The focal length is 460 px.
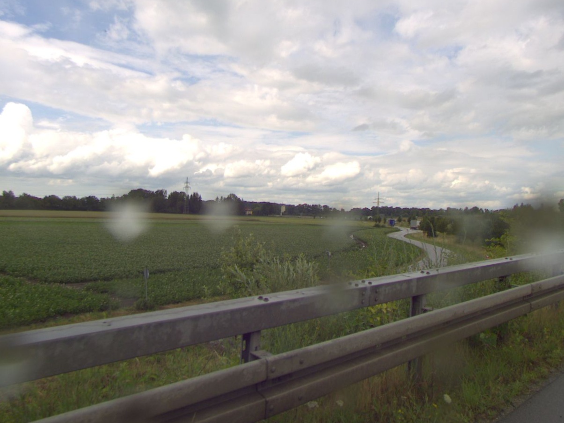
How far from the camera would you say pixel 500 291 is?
1034 cm

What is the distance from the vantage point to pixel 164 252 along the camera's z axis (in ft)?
189

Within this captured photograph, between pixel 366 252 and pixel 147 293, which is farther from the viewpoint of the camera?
pixel 366 252

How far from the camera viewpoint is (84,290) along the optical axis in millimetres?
29727

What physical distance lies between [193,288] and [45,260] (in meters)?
22.8

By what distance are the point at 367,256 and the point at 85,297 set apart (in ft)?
129

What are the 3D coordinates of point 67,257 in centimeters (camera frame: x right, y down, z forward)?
(-2393, 493, 4994)

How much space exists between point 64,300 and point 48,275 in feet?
38.3

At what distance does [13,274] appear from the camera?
39.0 metres

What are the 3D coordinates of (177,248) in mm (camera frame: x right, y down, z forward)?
(-14650, 5013, 63737)

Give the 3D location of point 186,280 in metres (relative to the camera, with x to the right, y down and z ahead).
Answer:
(-7.68, 5.30, 36.45)

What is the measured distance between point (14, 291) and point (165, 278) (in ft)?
36.4

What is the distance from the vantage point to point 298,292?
35.6 m

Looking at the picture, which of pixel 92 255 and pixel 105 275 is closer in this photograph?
pixel 105 275

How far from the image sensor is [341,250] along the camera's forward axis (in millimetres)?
74141

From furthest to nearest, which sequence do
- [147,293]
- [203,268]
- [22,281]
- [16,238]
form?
1. [16,238]
2. [203,268]
3. [22,281]
4. [147,293]

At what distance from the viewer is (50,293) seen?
2830cm

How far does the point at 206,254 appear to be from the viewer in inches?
2326

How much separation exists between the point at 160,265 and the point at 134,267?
2.79 meters

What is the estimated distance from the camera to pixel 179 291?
3109 cm

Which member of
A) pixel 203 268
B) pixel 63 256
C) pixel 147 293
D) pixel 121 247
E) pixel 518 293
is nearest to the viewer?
pixel 518 293

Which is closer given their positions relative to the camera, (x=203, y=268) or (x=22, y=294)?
(x=22, y=294)

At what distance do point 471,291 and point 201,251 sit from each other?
181ft
